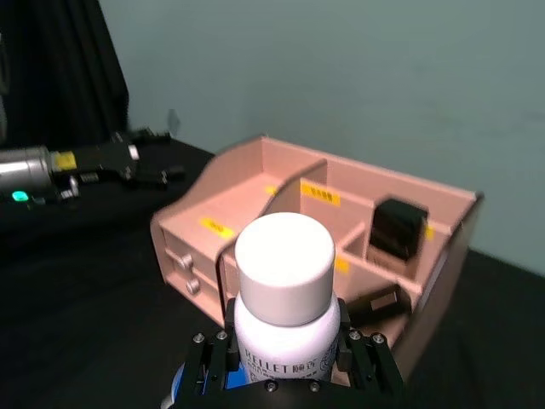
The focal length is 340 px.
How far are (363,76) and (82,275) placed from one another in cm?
46.4

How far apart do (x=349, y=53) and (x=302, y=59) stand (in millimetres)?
85

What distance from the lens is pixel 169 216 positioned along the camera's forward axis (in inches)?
15.14

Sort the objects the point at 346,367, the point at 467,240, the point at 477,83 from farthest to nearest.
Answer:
1. the point at 477,83
2. the point at 467,240
3. the point at 346,367

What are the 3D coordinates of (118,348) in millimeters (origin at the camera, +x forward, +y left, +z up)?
(330, 150, -143)

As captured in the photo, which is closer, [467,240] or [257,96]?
[467,240]

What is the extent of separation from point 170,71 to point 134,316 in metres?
0.617

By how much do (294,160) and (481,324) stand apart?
0.274 metres

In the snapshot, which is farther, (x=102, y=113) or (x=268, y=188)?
(x=102, y=113)

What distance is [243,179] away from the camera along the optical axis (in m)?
0.456

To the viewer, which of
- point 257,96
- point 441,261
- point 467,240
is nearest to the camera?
point 441,261

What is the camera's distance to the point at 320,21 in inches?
19.03

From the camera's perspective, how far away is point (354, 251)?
0.324 meters

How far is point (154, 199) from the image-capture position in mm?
602

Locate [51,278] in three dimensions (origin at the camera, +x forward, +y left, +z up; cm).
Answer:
(42.5, 28.0, -9.4)

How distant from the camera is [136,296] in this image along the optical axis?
39.4 cm

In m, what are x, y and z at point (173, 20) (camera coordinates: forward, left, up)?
(0.713, 0.208, 0.394)

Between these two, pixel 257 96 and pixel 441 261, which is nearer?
pixel 441 261

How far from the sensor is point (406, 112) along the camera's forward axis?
1.478 feet

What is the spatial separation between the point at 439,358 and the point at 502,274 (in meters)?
0.165

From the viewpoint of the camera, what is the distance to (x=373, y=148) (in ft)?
1.661

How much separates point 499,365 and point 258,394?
30.4 centimetres

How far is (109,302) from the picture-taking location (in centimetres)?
38.4
